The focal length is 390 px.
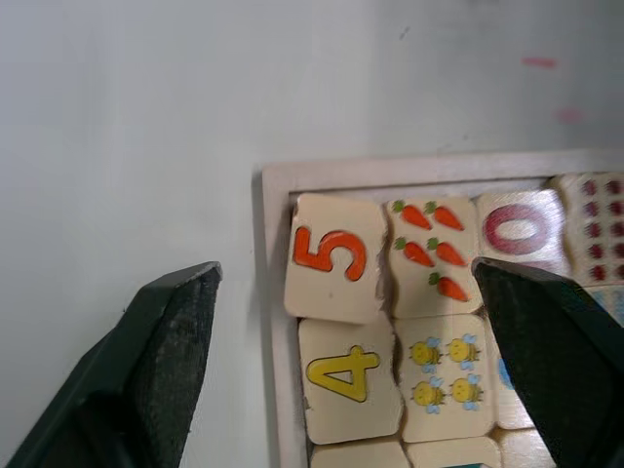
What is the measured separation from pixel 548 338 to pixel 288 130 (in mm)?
89

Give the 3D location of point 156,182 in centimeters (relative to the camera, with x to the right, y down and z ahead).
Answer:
(-4.8, -1.6, 11.6)

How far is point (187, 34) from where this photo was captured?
0.395ft

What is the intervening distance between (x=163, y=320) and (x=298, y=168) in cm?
6.6

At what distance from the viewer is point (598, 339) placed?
61mm

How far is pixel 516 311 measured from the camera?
0.272 ft

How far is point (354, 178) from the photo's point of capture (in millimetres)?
119

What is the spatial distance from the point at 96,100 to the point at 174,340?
8.7 cm

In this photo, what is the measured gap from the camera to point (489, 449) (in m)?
0.111

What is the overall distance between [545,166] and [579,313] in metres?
0.071

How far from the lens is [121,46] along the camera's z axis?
0.389 feet

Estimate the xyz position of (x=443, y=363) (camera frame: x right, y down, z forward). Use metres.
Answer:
(0.038, 0.038, 0.113)

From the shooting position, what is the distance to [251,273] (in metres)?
0.116

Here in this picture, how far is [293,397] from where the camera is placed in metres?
0.112

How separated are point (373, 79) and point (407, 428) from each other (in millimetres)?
108

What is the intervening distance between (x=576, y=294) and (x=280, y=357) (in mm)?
77

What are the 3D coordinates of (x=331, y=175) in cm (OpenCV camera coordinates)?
(0.6, -1.8, 11.9)

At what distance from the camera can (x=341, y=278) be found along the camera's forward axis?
0.110 m
